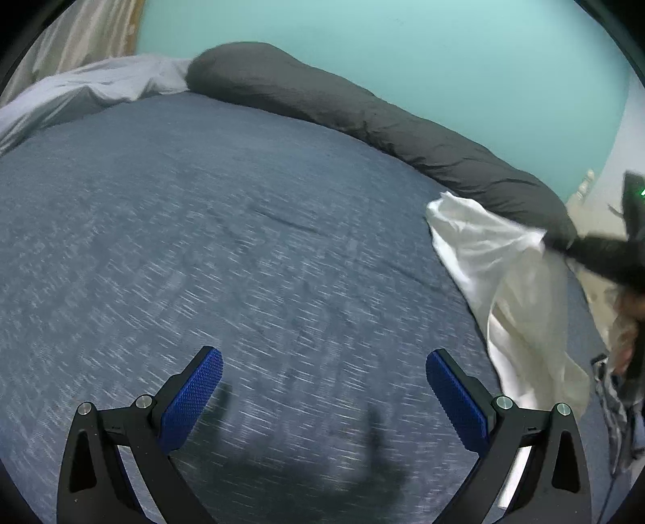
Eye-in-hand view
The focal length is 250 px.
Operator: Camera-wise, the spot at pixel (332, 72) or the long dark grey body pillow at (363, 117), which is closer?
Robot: the long dark grey body pillow at (363, 117)
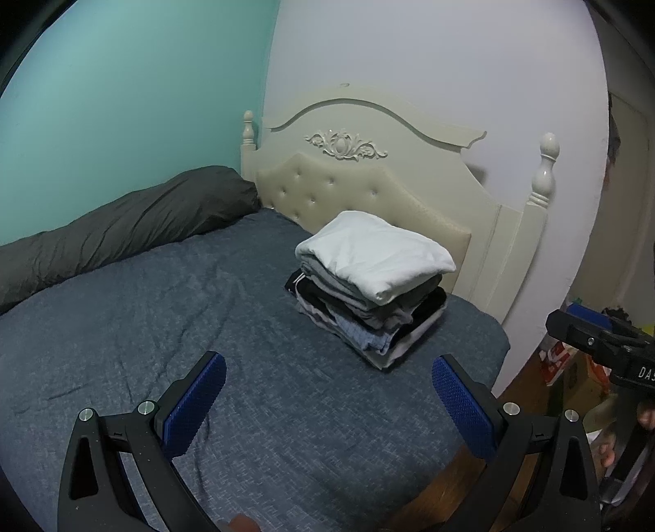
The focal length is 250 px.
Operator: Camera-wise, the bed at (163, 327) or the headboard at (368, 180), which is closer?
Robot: the bed
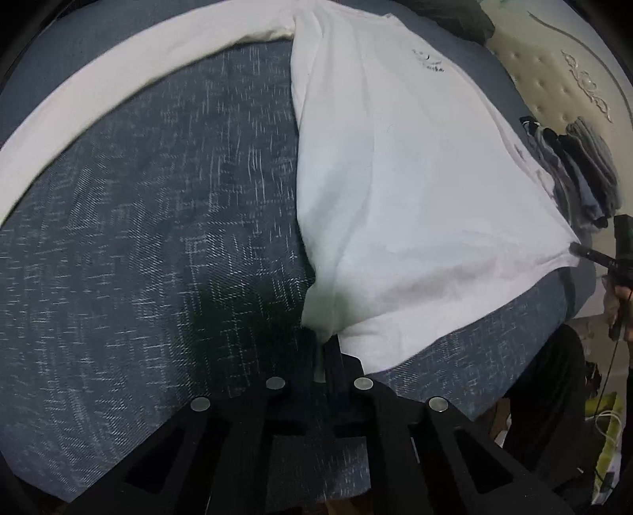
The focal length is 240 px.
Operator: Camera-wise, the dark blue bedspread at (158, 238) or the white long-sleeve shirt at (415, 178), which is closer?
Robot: the dark blue bedspread
